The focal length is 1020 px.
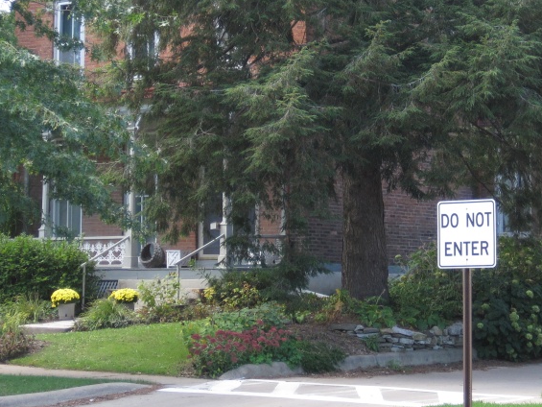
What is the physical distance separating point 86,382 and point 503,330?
7261 millimetres

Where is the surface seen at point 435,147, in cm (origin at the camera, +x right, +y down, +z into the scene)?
(266, -90, 1635)

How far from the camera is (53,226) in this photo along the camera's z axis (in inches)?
561

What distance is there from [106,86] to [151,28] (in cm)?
134

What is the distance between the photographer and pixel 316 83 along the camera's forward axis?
634 inches

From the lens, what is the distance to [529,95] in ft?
50.8

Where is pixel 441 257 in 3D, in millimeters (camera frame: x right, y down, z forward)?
(1595, 508, 9488)

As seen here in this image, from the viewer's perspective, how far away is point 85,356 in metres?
16.7

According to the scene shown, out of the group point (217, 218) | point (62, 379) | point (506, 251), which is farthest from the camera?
point (217, 218)

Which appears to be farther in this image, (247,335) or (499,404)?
(247,335)

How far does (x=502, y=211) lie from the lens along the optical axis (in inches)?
690

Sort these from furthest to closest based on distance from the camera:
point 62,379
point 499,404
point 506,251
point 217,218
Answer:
point 217,218 → point 506,251 → point 62,379 → point 499,404

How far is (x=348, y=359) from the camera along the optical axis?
53.8 feet

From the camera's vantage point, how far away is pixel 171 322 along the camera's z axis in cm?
1916

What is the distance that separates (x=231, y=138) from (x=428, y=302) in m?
4.99

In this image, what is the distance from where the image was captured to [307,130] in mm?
14754

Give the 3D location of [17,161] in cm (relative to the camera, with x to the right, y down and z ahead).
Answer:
(-314, -52, 1295)

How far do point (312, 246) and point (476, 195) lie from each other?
415 cm

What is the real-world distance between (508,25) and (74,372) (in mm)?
8479

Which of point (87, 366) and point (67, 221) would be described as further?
point (67, 221)

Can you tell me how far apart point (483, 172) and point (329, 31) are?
3.56 meters

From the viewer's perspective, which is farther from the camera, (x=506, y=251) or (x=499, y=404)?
(x=506, y=251)

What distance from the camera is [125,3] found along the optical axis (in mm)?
16361
